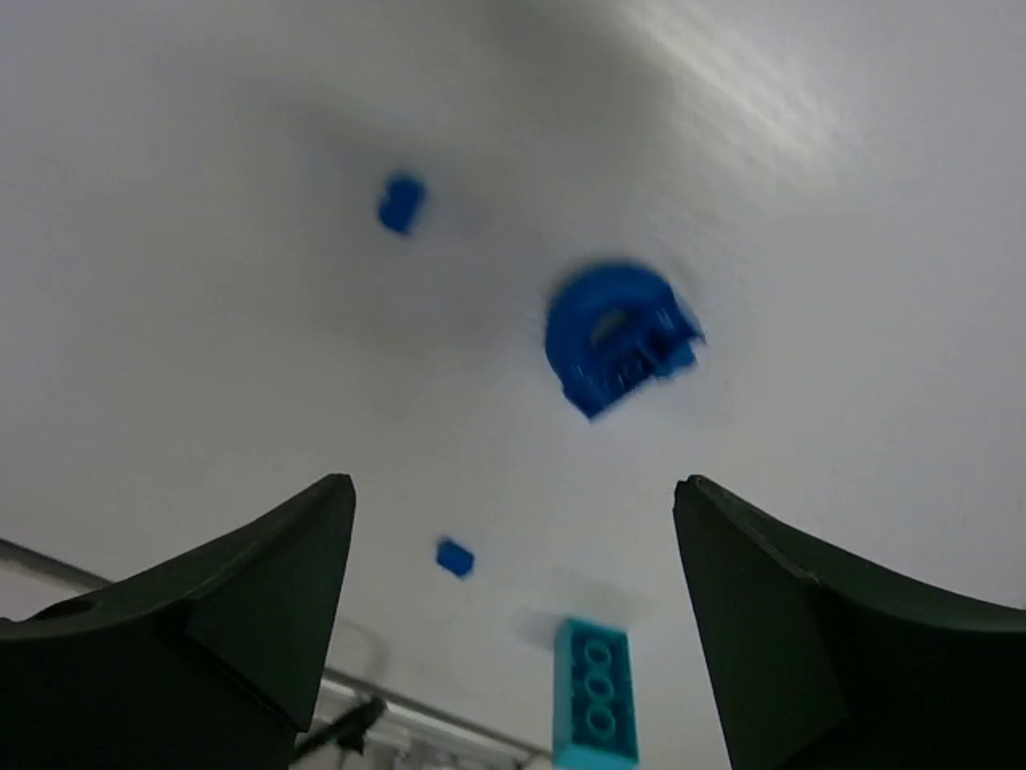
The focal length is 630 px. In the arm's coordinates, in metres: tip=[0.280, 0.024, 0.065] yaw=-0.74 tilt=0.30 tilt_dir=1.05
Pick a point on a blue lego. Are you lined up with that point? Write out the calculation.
Blue lego: at (593, 709)
Spot straight below the gripper: (530, 323)
Error right in the image ≈ 0.030 m
Error up in the image ≈ -0.159 m
Image right, in the arm's axes = (cos(yaw), sin(yaw)) = (cos(-0.74), sin(-0.74)) = (0.738, -0.674)
Image up, in the arm's axes = (-sin(yaw), cos(yaw)) = (0.674, 0.738)
Move = error right × image right + error up × image up = 0.030 × (0.738, -0.674) + (-0.159) × (0.674, 0.738) = (-0.085, -0.138) m
Goal = tip + move = (0.280, 0.024) + (-0.085, -0.138) = (0.195, -0.114) m
Length of the move = √((-0.085)² + (-0.138)²) = 0.162 m
Lined up (within 0.02 m)? 0.162 ≥ 0.02, so no
